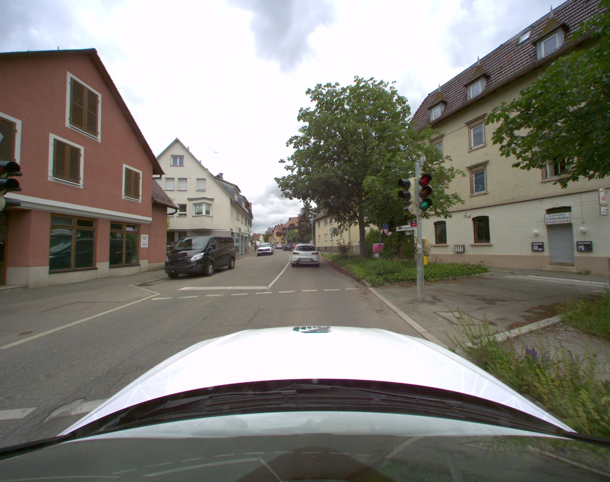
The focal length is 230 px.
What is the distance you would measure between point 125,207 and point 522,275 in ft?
63.5

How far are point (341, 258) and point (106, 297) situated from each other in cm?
1202

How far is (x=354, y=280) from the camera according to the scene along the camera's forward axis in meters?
8.80

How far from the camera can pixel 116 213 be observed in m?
11.0

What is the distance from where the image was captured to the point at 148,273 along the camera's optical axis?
12252 millimetres

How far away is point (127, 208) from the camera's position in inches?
455

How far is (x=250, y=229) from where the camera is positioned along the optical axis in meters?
44.3

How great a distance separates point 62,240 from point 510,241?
2329 cm

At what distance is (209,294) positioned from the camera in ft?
22.1

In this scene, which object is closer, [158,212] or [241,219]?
[158,212]

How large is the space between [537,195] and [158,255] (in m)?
22.7

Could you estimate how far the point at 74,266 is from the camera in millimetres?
9416

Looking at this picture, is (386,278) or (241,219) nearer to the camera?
(386,278)

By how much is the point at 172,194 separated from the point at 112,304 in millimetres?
21960

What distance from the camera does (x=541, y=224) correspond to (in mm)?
13141

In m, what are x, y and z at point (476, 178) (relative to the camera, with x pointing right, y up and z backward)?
(12.41, 4.44, -16.41)

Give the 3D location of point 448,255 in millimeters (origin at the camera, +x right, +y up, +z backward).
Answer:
(11364, -1132, -18112)

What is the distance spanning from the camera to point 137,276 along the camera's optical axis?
11031mm

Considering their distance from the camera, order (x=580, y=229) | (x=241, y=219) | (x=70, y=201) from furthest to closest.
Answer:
(x=241, y=219) > (x=580, y=229) > (x=70, y=201)

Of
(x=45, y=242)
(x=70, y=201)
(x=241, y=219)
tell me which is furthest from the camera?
(x=241, y=219)

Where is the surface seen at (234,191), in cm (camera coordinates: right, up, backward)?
(-878, 606, -2868)

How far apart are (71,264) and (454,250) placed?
892 inches

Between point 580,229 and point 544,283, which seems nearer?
point 544,283
